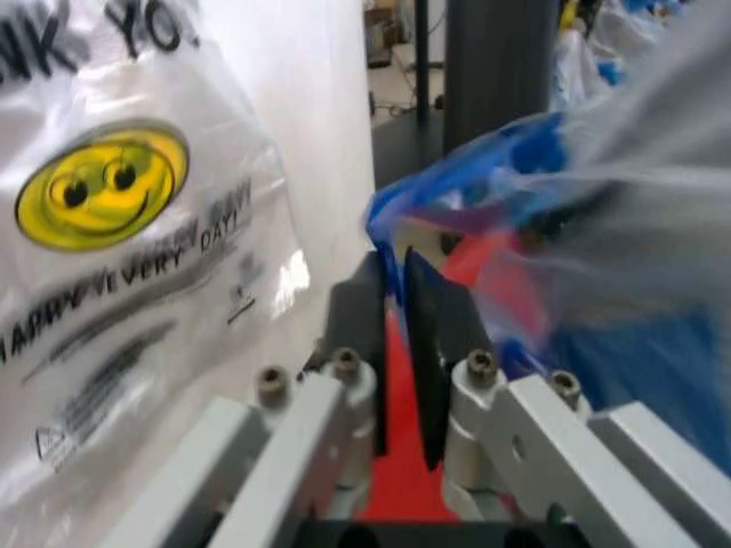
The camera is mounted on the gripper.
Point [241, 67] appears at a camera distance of 16.8 inches.
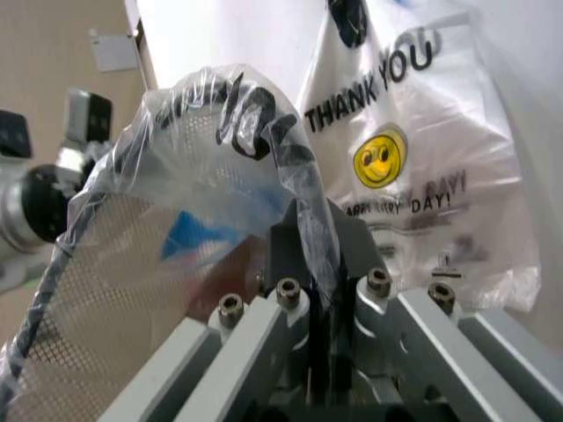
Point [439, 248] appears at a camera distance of 14.6 inches.
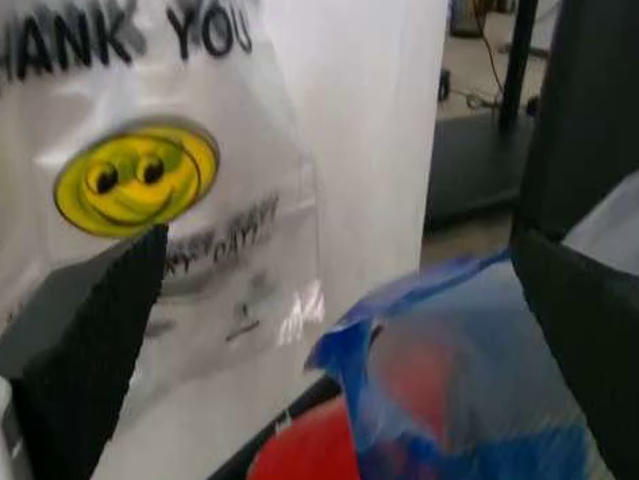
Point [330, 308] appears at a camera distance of 24.5 inches.
